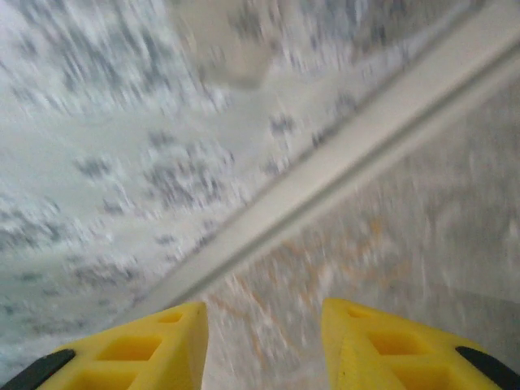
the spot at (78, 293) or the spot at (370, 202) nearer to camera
spot at (370, 202)
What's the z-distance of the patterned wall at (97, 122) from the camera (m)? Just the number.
0.118
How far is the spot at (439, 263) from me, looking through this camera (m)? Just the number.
0.108
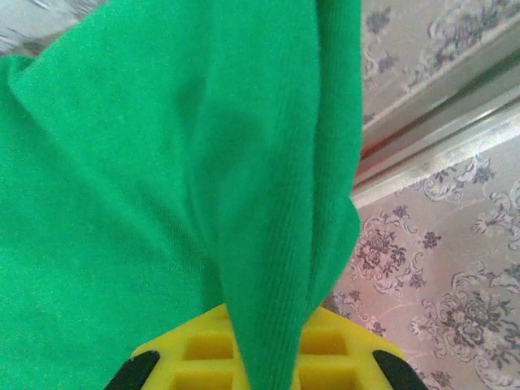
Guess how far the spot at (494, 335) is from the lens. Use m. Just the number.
0.181
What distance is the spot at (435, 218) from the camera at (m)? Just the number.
0.221
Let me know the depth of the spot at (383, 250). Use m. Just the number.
0.258
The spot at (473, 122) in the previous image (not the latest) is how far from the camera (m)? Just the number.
0.107
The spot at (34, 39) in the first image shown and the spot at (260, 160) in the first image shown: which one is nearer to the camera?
spot at (34, 39) in the first image shown
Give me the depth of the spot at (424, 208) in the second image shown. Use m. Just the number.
0.230
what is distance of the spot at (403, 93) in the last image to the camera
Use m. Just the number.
0.206
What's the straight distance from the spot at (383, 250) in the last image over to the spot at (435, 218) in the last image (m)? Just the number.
0.052
